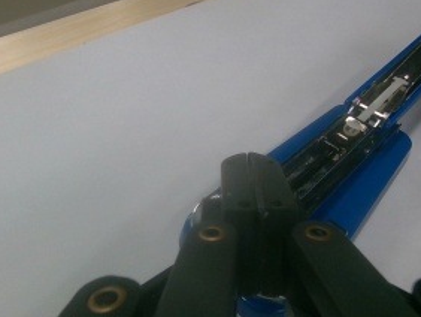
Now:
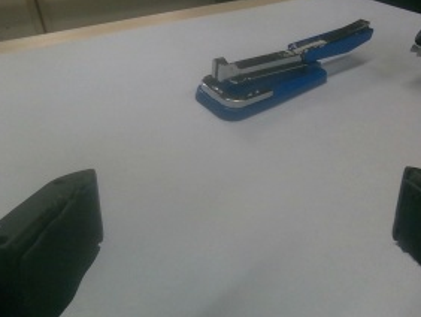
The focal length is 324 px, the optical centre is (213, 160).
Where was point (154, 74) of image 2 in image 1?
[89, 181]
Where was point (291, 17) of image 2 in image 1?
[296, 4]
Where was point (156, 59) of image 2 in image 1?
[89, 134]
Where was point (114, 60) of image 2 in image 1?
[7, 150]
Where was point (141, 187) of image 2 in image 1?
out of view
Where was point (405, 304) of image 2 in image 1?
out of view
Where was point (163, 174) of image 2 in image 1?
out of view
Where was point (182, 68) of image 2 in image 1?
[143, 153]
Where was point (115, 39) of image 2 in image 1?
[12, 90]
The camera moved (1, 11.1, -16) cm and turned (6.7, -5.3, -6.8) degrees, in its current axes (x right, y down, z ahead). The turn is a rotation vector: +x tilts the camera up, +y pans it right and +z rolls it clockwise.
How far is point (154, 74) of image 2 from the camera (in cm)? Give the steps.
In image 1: (89, 181)
Lens distortion: small
With the camera's turn undone = (89, 181) rotated by (-6.7, 5.3, 6.8) degrees = (117, 205)
Parallax in y = 205 - 74 = 131 px
Pixels from centre = 205 - 160 = 45 px
Depth = (focal length · move down - pixels from centre · move ahead) / parallax = (324 · 11.1 - 45 · (-16)) / 131 = (3596.4 - (-720)) / 131 = 4316.4 / 131 = 32.9 cm
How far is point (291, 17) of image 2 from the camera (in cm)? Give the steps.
In image 1: (296, 4)
Lens distortion: small
With the camera's turn undone = (296, 4) rotated by (-6.7, 5.3, 6.8) degrees = (340, 57)
Parallax in x = 340 - 291 = 49 px
Pixels from centre = 340 - 213 = 127 px
Depth = (focal length · move right - pixels from centre · move ahead) / parallax = (324 · 1 - 127 · (-16)) / 49 = (324 - (-2032)) / 49 = 2356 / 49 = 48.1 cm
